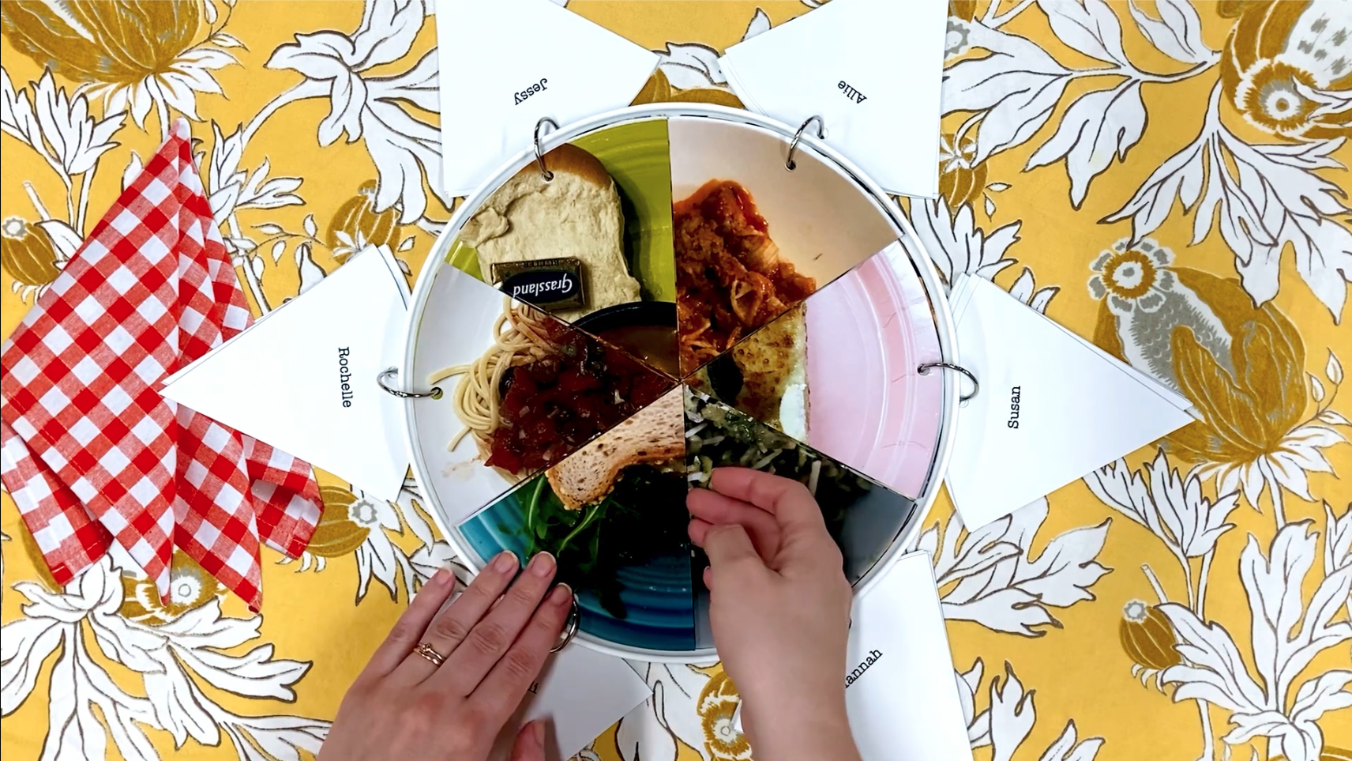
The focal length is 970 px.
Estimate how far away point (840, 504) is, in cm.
49.7
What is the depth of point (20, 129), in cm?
51.0
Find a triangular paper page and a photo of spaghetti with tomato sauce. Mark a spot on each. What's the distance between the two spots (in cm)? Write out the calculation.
Triangular paper page: at (318, 377), depth ≈ 50.2 cm
Photo of spaghetti with tomato sauce: at (545, 392), depth ≈ 49.2 cm
Offset in the image plane ≈ 11.9 cm
Depth offset = 50.2 - 49.2 = 1.0 cm
Distance = √(offset in the image plane² + depth offset²) = √(11.9² + 1.0²) = 11.9 cm
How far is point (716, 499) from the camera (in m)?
0.493
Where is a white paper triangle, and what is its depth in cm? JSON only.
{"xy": [1048, 406], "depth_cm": 49.9}
